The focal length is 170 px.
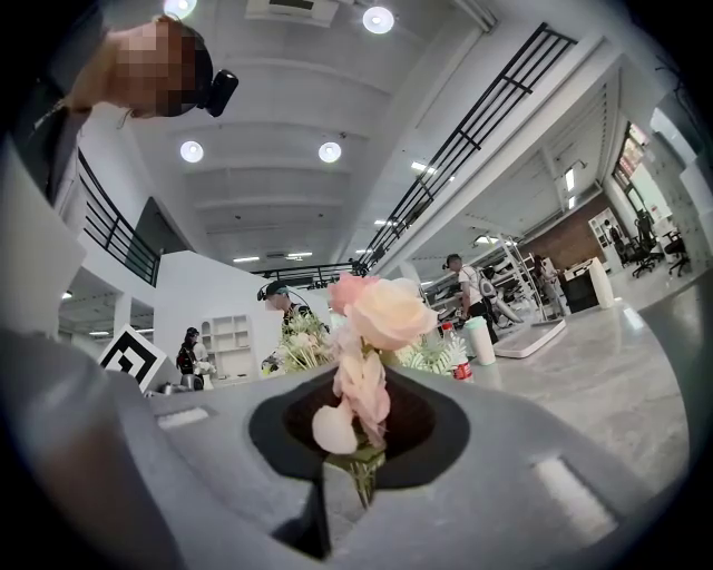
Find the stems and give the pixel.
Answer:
[359,467]

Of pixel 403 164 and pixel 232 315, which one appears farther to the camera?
pixel 403 164

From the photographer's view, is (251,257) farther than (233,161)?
Yes

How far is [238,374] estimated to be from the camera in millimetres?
2592

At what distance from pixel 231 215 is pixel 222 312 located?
4.661m

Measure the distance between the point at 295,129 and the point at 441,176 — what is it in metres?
4.073

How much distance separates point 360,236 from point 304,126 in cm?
534.9

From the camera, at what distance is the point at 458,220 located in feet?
9.623

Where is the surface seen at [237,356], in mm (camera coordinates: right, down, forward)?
(-2393, 1511, 2722)

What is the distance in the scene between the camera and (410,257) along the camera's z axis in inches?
159.15

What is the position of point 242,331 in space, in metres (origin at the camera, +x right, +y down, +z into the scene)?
(-2.348, 1.026, 2.901)

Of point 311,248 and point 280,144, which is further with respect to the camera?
point 311,248

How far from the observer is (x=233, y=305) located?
3040 millimetres

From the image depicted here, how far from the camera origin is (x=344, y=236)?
7.467 meters

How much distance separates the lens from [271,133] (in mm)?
3438

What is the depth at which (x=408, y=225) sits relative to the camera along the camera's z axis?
417.5cm

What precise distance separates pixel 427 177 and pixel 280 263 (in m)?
8.600

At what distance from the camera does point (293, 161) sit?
453.1 cm
